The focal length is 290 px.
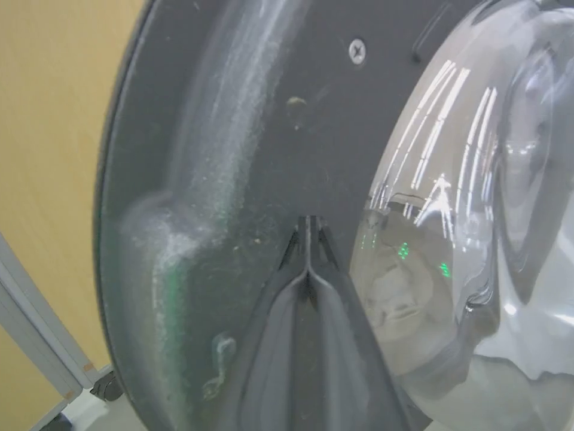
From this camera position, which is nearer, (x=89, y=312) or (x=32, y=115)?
(x=32, y=115)

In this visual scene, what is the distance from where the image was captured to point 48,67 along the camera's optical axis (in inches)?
17.99

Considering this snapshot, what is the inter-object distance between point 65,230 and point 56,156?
131 millimetres

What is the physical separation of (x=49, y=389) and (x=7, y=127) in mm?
509

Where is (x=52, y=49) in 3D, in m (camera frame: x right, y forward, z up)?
(-0.362, 0.456, 0.256)

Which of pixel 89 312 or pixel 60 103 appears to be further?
pixel 89 312

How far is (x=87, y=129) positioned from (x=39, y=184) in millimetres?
114

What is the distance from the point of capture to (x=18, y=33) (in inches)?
16.93

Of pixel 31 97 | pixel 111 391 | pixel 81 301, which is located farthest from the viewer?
pixel 111 391

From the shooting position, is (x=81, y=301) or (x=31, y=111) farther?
(x=81, y=301)

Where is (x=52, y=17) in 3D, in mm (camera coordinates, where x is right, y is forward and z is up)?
(-358, 445, 302)

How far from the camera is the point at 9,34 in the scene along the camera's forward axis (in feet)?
1.39

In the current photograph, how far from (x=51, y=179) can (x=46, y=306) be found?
238 mm

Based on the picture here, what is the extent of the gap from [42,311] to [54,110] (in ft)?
1.17

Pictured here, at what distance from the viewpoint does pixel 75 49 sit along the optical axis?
0.47 meters

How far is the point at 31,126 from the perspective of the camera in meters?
0.46

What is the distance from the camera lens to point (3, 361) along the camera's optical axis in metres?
0.53

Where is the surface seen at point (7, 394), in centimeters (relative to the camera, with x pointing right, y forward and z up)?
(-51.2, 55.1, -32.8)

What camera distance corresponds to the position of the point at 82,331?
62.1cm

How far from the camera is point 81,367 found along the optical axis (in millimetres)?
646

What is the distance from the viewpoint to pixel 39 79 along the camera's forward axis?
17.76 inches

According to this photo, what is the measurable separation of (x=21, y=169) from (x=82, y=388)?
0.50m

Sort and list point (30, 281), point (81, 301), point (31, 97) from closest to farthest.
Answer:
point (31, 97), point (30, 281), point (81, 301)
